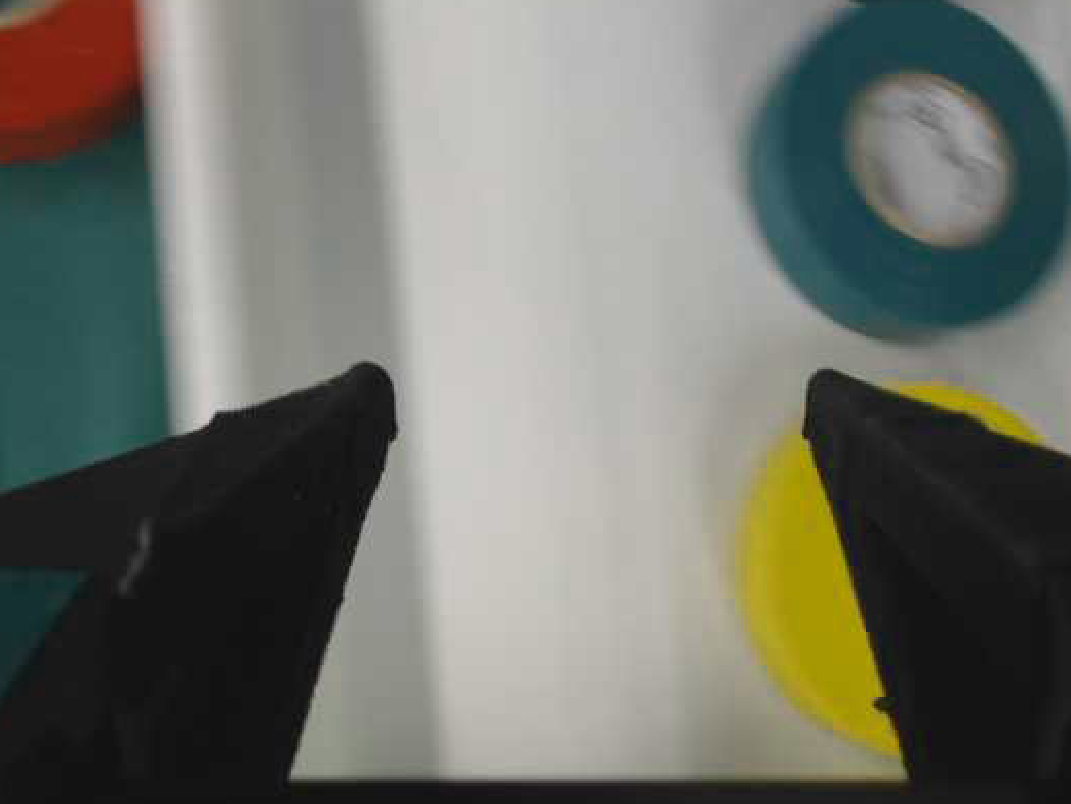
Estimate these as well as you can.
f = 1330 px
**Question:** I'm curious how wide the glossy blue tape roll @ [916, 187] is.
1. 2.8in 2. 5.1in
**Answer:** 1.

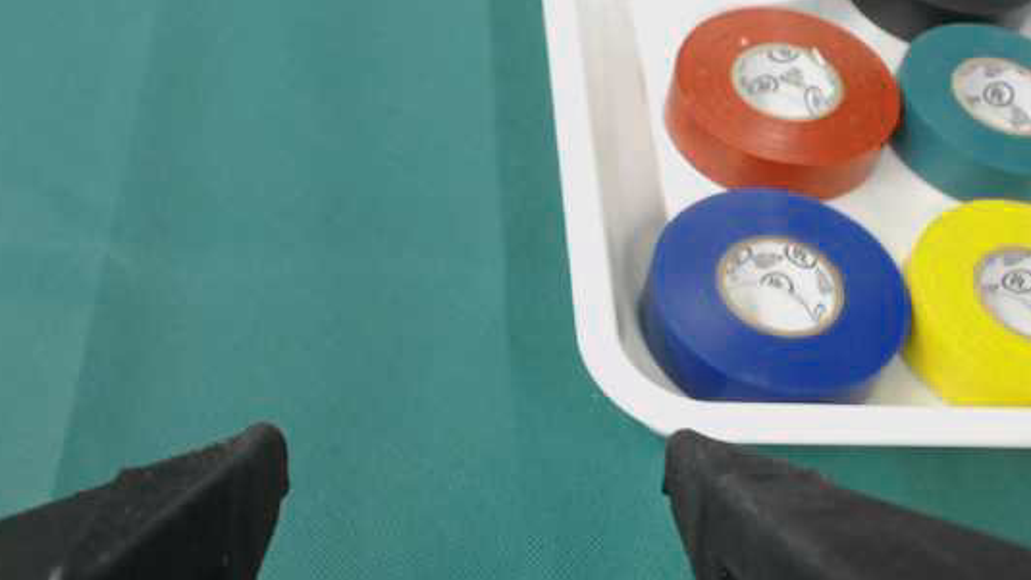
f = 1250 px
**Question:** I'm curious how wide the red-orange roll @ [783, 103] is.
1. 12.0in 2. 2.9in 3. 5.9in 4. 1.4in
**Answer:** 2.

